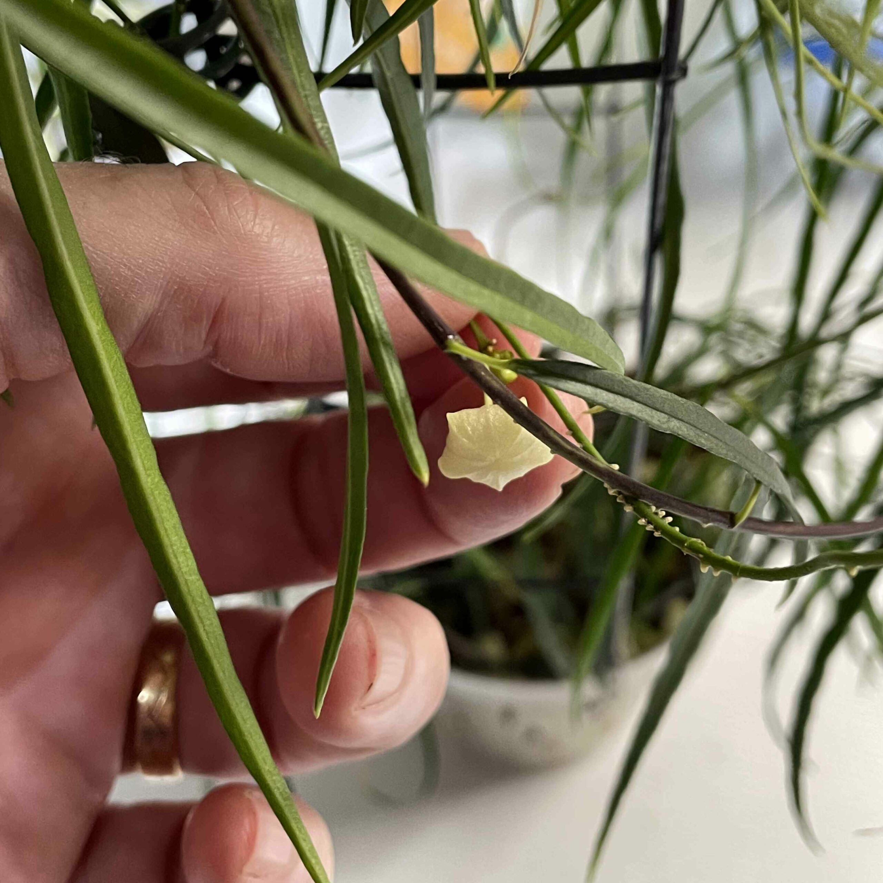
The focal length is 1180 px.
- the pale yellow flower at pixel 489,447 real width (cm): 1.4
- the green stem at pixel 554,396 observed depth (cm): 15.3
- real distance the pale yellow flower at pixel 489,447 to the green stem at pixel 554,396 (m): 0.011
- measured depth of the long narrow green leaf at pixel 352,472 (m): 0.143
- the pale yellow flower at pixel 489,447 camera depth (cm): 15.7
